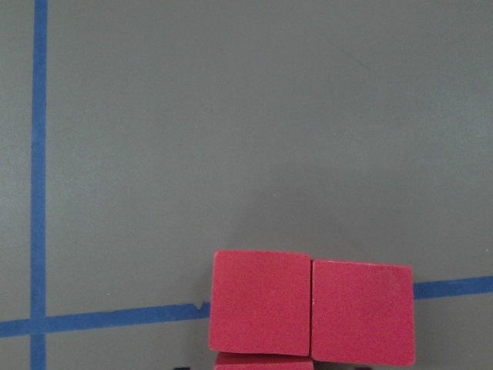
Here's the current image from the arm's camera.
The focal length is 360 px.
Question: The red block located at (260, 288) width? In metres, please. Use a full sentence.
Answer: The real-world width of the red block located at (260, 288) is close to 0.051 metres.

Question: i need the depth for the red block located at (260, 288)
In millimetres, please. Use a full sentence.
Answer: Along the camera's viewing axis, the red block located at (260, 288) is 188 millimetres out.

